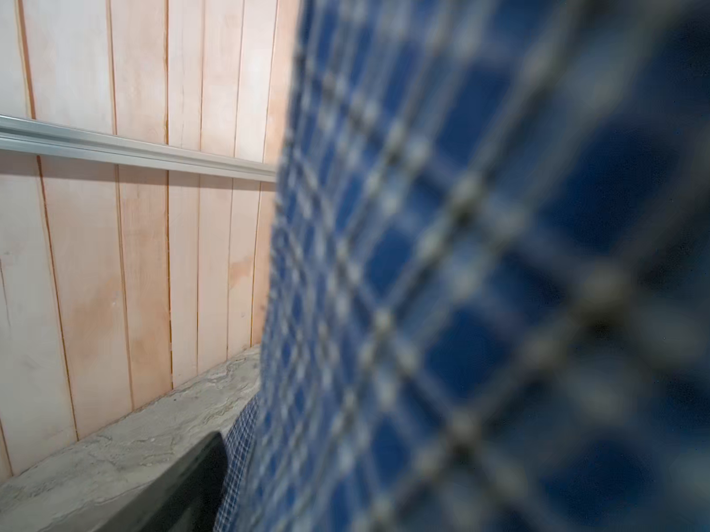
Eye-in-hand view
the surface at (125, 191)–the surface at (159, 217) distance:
2.2 inches.
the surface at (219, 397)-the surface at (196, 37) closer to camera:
The surface at (196, 37).
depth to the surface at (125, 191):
17.4 inches.
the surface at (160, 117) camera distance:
18.0 inches.
